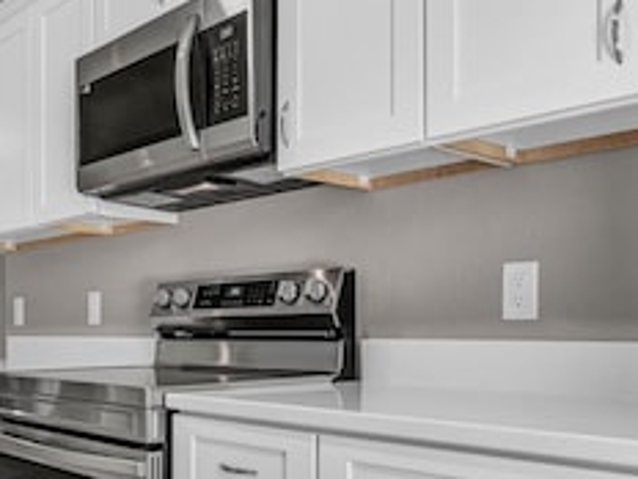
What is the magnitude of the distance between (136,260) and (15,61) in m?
0.79

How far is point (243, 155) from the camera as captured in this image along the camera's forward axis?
6.53 ft

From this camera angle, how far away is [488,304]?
192 centimetres

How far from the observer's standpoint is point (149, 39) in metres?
2.23

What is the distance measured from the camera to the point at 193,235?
266 cm

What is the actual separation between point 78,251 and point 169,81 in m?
1.21

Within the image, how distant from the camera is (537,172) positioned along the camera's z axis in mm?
1873

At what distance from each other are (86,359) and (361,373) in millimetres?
1348

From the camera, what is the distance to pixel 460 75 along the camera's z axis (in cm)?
166

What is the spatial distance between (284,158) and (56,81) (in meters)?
1.10

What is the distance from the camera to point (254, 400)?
5.03 ft

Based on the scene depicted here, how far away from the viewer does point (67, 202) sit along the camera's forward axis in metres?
2.64

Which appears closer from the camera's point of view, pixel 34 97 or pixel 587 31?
pixel 587 31

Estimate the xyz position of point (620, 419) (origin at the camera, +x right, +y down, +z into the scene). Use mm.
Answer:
(418, 261, 1293)

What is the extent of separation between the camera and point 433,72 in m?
1.70

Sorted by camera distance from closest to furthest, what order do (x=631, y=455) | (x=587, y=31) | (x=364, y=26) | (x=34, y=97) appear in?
1. (x=631, y=455)
2. (x=587, y=31)
3. (x=364, y=26)
4. (x=34, y=97)

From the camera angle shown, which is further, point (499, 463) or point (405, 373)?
point (405, 373)

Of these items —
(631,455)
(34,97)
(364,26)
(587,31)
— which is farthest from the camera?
(34,97)

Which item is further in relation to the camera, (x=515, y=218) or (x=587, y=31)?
(x=515, y=218)

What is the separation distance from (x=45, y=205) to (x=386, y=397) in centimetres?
155

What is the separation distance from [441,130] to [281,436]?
642mm

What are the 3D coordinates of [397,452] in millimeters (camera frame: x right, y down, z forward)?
(114, 323, 1310)

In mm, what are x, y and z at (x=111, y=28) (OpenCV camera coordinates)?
(-602, -599, 2476)
